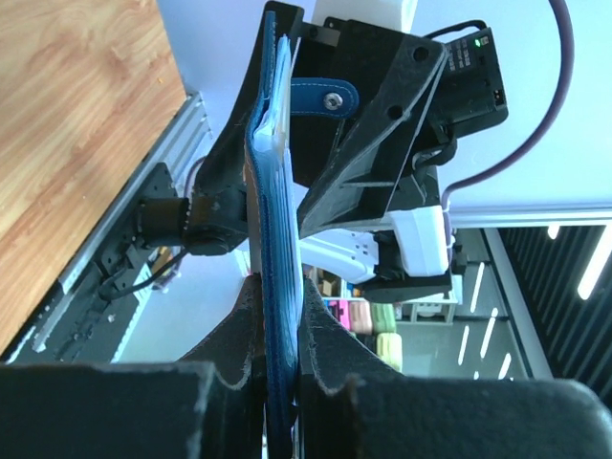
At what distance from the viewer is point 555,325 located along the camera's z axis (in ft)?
12.317

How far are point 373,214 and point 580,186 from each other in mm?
712

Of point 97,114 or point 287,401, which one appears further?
point 97,114

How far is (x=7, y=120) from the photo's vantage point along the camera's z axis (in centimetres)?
32.9

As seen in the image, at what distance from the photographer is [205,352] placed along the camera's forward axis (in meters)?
0.078

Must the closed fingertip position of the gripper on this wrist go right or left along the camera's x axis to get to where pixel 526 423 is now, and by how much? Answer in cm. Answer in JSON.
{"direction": "right", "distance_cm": 2.5}

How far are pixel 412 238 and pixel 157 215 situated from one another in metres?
0.305

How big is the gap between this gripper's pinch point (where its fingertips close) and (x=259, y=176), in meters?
0.053

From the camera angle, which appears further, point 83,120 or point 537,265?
point 537,265

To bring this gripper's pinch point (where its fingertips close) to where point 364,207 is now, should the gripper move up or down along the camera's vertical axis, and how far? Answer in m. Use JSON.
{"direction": "up", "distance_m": 0.031}

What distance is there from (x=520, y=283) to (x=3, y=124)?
460.9 centimetres

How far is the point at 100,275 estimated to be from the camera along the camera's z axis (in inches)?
17.54

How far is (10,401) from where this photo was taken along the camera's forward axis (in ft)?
0.100

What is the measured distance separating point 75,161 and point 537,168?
0.744 m

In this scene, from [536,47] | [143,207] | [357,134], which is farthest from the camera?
[536,47]

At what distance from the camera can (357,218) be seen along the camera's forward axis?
0.780 ft

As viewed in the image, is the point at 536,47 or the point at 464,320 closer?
the point at 536,47

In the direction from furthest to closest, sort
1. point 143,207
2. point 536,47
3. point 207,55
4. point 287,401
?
point 207,55 > point 536,47 > point 143,207 > point 287,401

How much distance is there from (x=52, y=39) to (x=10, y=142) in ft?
0.391

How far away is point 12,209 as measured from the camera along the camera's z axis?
332 millimetres

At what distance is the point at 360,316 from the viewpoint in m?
4.313

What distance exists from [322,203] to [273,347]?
0.392 feet

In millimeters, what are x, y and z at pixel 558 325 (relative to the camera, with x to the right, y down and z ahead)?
(2231, 850, 3717)

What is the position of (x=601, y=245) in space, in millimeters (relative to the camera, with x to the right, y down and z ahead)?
(2241, 121, 3217)

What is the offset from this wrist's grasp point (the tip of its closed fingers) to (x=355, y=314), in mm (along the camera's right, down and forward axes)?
(516, 864, 4186)

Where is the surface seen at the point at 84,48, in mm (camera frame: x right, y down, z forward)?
(-236, -193, 428)

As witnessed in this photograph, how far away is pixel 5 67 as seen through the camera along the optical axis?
12.96 inches
